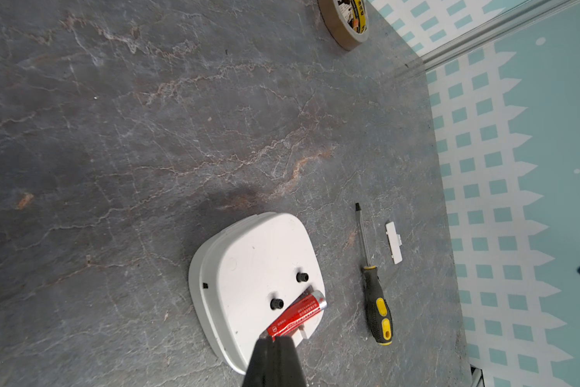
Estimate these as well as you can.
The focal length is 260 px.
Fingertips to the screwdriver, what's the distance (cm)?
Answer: 24.7 cm.
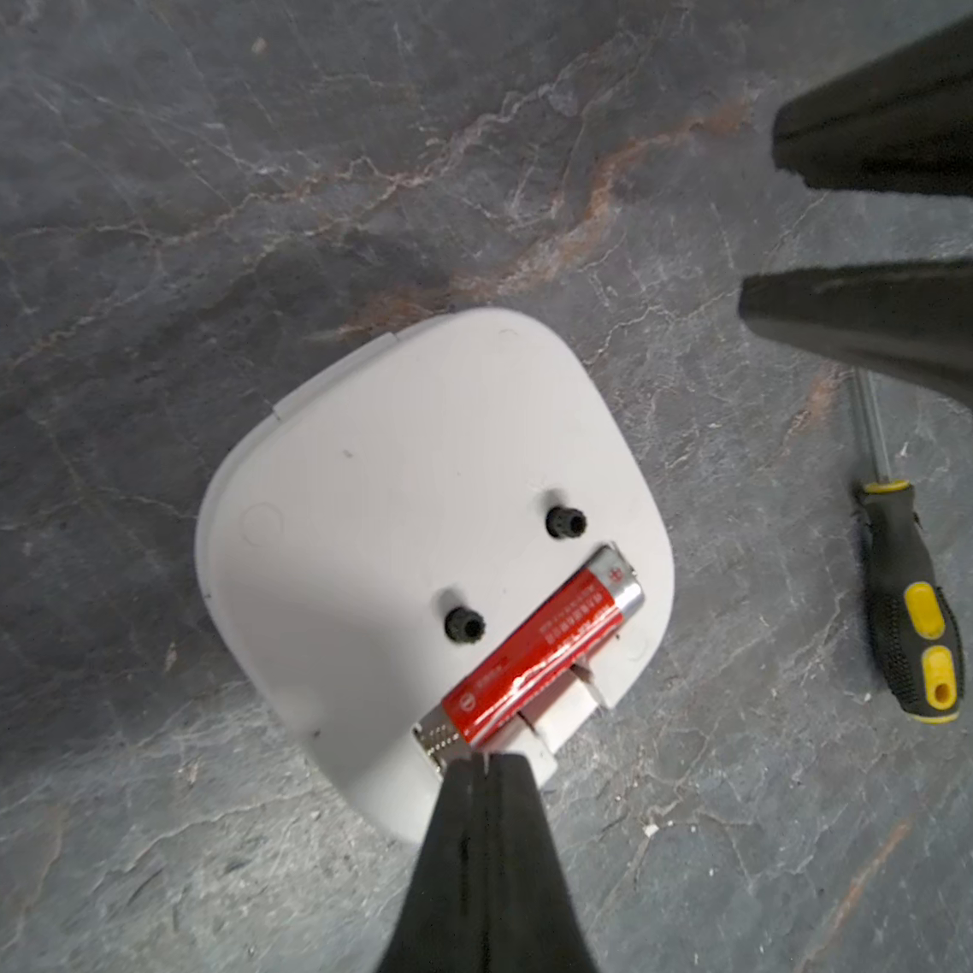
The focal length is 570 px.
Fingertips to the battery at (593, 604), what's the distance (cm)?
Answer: 3.8 cm.
